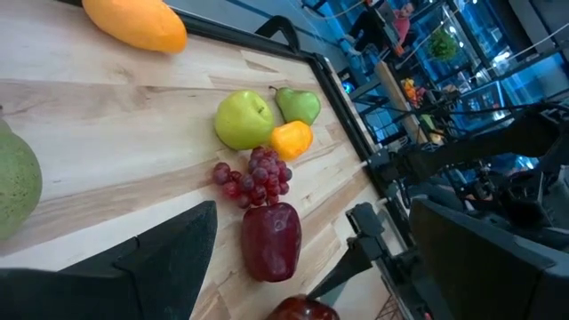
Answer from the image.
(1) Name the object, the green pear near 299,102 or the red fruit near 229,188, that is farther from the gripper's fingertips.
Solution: green pear
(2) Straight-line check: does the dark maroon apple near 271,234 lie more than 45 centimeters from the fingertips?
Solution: No.
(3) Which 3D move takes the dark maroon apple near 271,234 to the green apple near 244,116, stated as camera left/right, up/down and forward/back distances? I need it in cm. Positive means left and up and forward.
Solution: [3.7, 13.2, 5.8]
